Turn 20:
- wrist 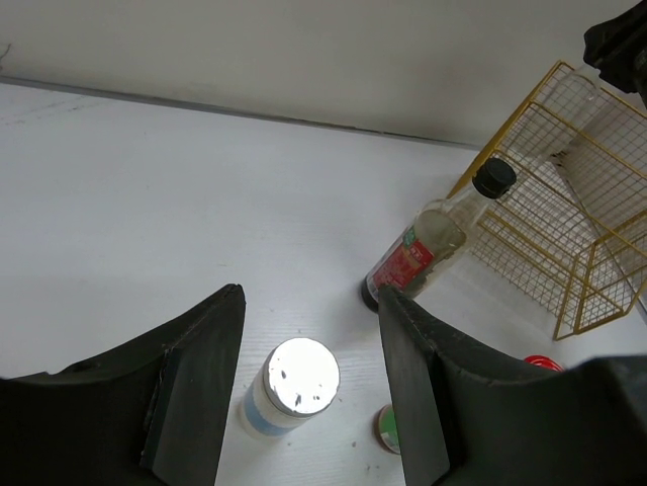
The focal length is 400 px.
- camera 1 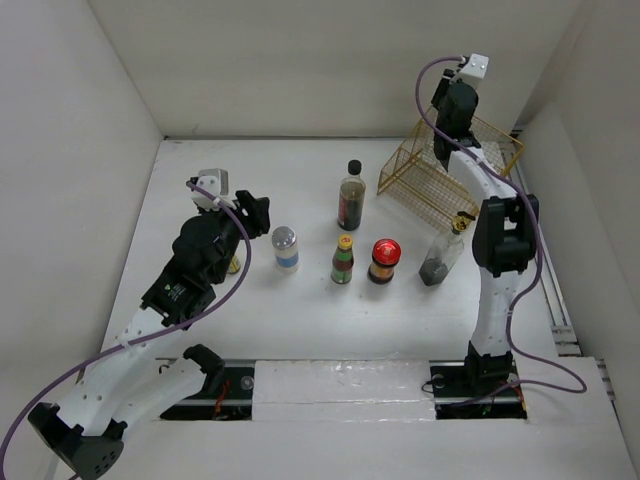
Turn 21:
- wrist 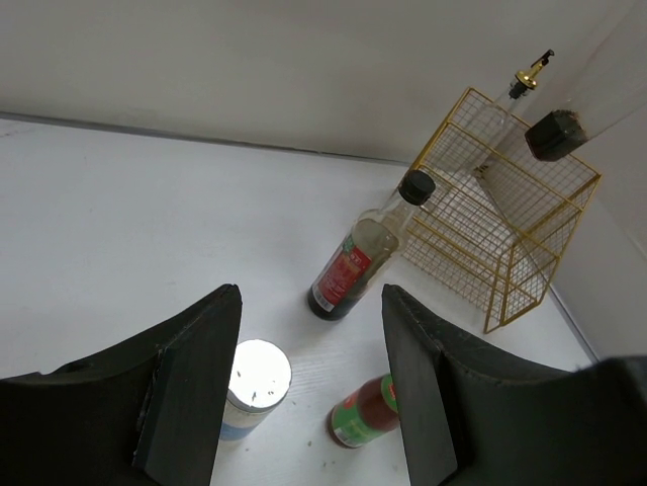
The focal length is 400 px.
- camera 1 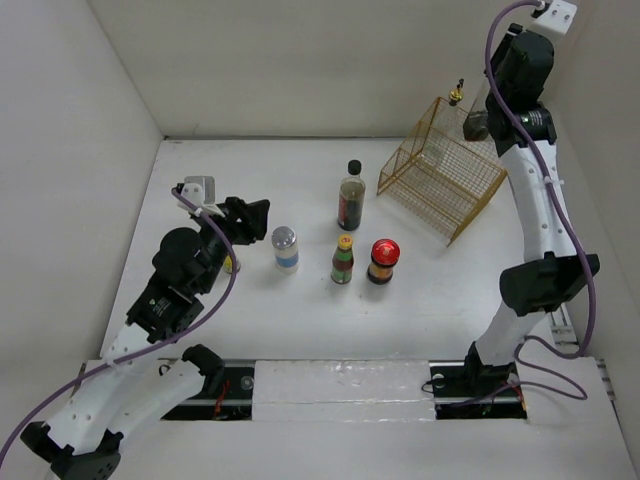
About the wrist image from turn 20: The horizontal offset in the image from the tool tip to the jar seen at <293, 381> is 17 mm left.
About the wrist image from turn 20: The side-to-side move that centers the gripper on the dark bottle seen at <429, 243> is 109 mm right.
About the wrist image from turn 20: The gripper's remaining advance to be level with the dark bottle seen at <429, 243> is 168 mm.
